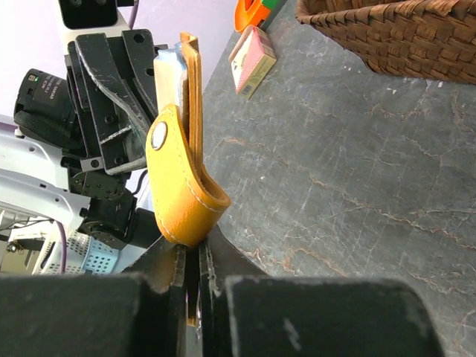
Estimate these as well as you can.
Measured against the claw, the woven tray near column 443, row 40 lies right.
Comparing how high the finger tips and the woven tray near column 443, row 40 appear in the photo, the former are lower.
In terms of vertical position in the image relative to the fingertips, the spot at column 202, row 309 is further down.
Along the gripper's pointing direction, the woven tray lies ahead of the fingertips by 5.7 cm.
